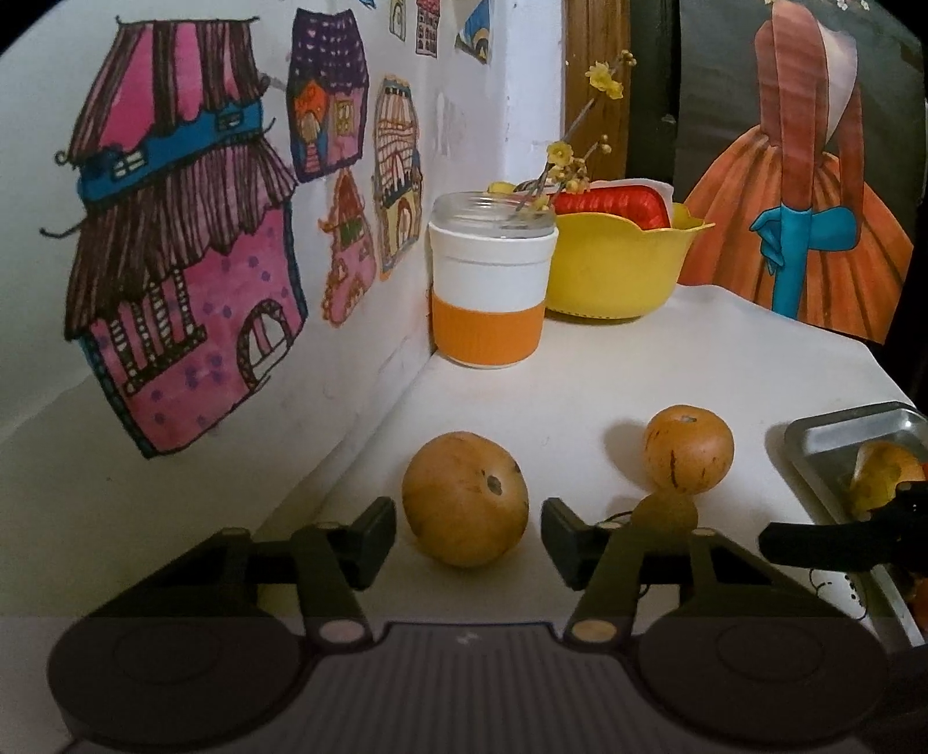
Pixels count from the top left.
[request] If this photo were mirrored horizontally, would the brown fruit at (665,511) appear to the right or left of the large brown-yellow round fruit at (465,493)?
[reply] left
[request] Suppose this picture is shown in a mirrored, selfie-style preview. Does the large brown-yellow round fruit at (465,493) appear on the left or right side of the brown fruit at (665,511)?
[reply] right
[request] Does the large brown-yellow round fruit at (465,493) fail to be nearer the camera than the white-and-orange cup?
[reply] no
